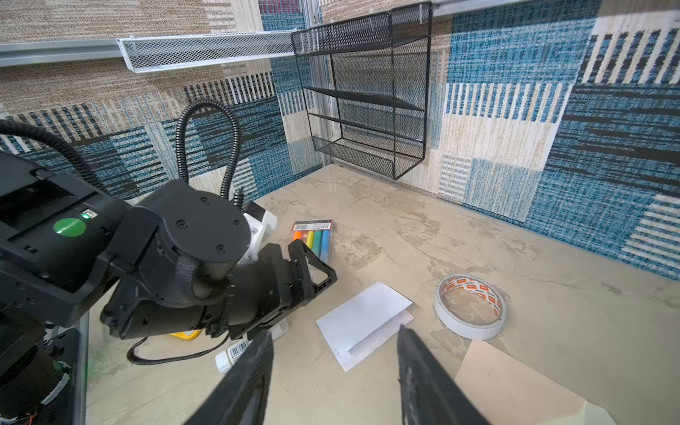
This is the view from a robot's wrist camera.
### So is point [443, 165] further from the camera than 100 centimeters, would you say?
No

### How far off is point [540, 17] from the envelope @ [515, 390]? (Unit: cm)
Approximately 51.2 centimeters

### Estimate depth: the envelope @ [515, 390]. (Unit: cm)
Approximately 27.5 centimeters

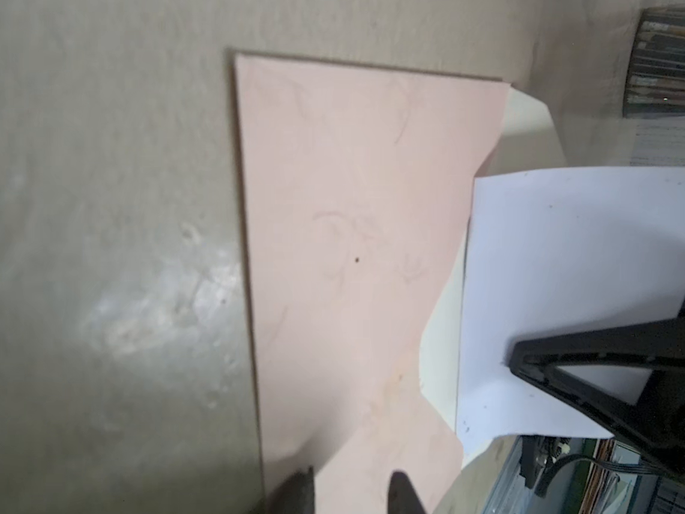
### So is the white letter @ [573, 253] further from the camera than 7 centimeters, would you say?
Yes

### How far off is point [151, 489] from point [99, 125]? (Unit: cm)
Approximately 5.3 centimeters

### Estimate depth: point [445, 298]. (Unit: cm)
Approximately 13.6 centimeters

